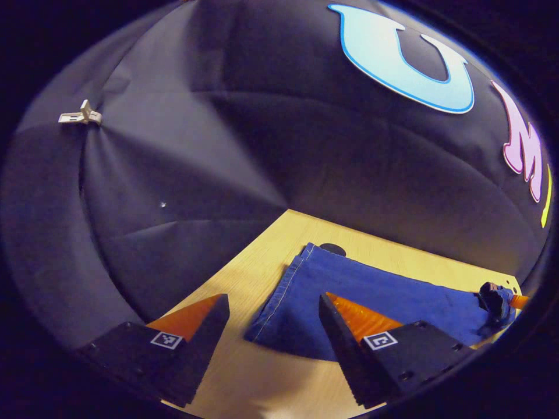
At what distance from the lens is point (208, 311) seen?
0.107 meters

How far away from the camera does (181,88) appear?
285 millimetres

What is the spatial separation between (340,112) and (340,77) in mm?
77

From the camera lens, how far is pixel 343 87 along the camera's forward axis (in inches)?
9.43

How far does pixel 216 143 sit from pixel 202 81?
0.175 m

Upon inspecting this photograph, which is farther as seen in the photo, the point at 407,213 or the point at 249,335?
the point at 407,213

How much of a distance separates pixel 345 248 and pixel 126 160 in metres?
0.534

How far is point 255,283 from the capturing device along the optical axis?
23.2 centimetres

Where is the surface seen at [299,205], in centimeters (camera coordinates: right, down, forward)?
(5.0, -1.2, 45.7)

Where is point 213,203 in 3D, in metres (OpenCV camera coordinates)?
(-0.159, -0.016, 0.432)

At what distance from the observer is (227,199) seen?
0.436m

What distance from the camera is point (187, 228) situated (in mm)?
429

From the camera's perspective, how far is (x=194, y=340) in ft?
0.227

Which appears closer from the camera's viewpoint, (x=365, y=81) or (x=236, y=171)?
(x=365, y=81)

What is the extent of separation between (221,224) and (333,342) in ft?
1.375

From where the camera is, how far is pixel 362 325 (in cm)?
8.6

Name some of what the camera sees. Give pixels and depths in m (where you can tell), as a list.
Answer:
- small clip [79,115]
- cuffs [277,291]: 0.219 m

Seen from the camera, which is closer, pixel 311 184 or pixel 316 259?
pixel 316 259
